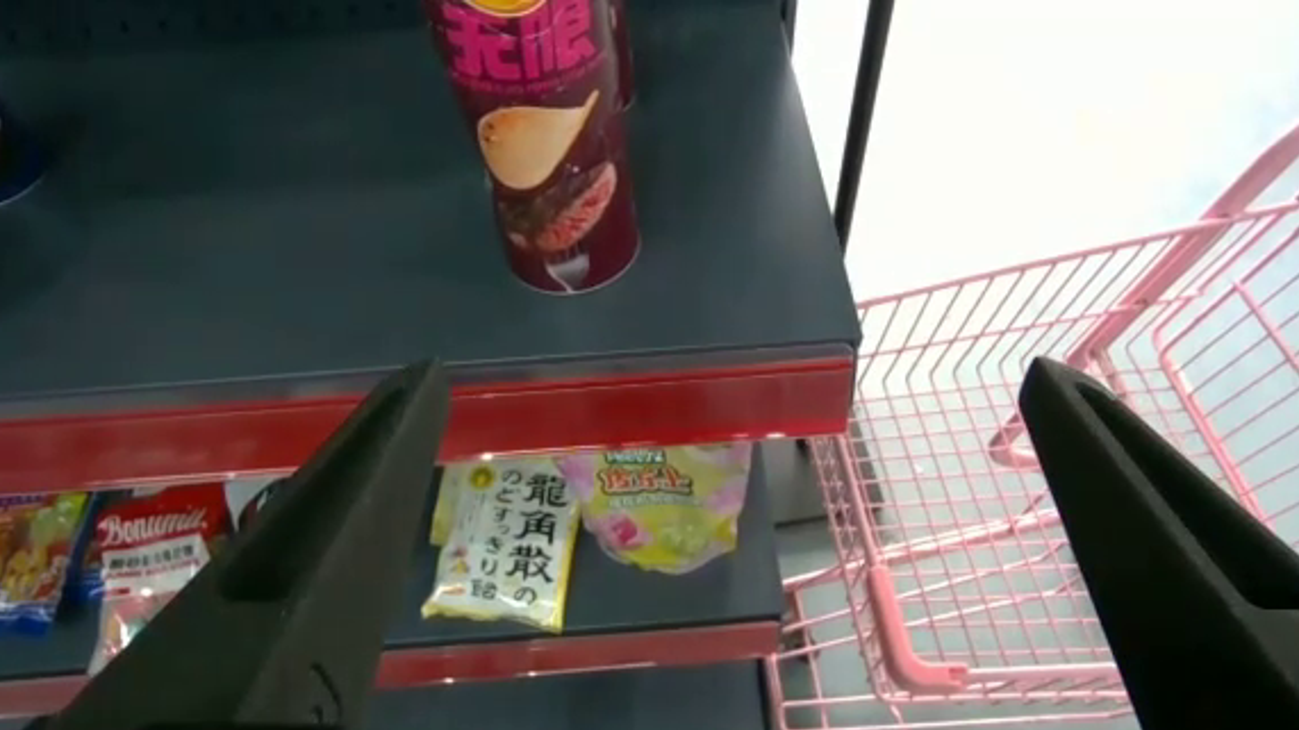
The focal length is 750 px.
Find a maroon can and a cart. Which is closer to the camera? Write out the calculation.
Maroon can: pixel (531, 57), depth: about 24.3 cm
Cart: pixel (1270, 390), depth: about 139.0 cm
Comparison: 24.3 < 139.0
Answer: maroon can
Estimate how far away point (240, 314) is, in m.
0.35
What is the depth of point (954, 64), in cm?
208.7
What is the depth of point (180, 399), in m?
0.33
